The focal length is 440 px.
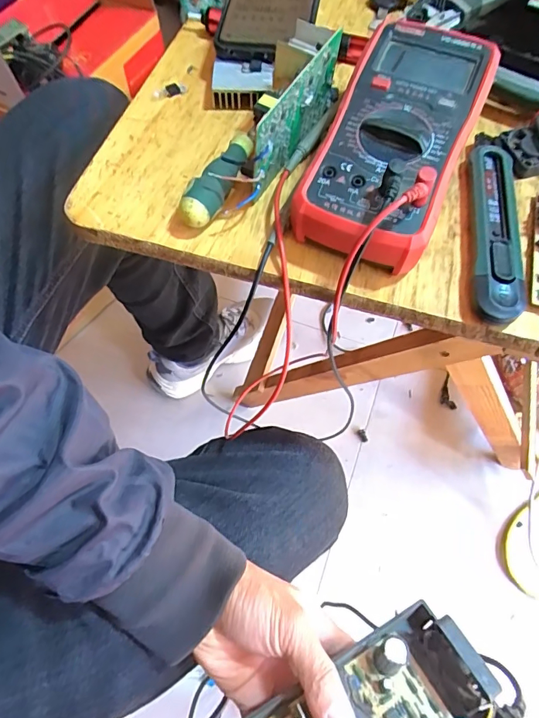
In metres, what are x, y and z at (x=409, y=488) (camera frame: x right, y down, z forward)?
(0.241, 0.224, 0.761)

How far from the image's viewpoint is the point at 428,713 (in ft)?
0.98

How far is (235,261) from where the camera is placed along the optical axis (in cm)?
29.2

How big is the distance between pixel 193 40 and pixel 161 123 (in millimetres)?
112

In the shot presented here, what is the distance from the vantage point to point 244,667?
0.31 meters

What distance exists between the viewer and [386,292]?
0.935 feet

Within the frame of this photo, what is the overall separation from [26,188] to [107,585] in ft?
1.00

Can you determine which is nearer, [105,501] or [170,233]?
[105,501]

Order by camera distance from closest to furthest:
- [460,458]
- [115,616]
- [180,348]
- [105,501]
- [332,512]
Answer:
[105,501], [115,616], [332,512], [180,348], [460,458]

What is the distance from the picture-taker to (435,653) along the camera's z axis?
1.035ft

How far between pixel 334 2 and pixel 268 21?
0.321 feet

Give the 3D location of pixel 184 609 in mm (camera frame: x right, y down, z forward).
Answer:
(-56, 165, 290)

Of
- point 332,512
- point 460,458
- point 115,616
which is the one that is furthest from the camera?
point 460,458

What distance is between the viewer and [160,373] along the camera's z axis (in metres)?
0.79

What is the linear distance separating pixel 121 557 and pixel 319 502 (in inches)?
7.21

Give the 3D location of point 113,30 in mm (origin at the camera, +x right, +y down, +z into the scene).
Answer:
(-323, -683, 914)

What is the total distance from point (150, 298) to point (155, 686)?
42.3 cm

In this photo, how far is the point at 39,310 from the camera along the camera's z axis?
39.7 centimetres

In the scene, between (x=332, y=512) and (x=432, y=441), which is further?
(x=432, y=441)

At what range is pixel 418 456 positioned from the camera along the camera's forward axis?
787 mm

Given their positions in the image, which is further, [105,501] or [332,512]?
[332,512]

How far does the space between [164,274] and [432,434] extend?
555 millimetres

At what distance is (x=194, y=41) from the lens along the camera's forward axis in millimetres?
394
